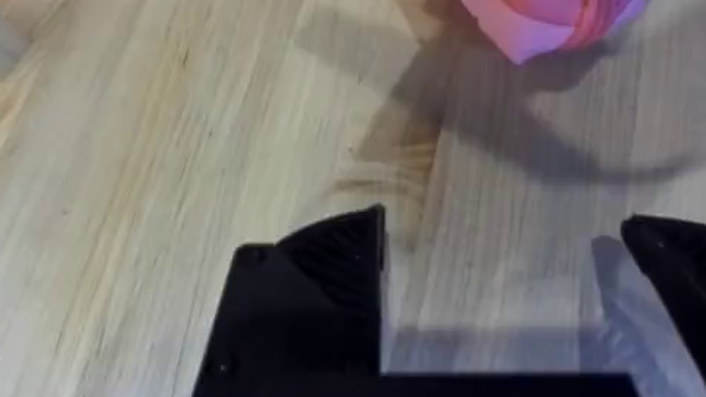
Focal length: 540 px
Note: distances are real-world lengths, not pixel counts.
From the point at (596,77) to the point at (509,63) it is 0.043 m.
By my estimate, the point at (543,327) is 0.231 m from the camera.
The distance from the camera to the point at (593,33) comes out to 0.210 m.
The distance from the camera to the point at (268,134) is 0.280 m.
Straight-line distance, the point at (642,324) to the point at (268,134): 0.197 m.
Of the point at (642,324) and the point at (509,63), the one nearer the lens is the point at (642,324).
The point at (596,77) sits 0.261 m from the camera.
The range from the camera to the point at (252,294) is 0.151 m.
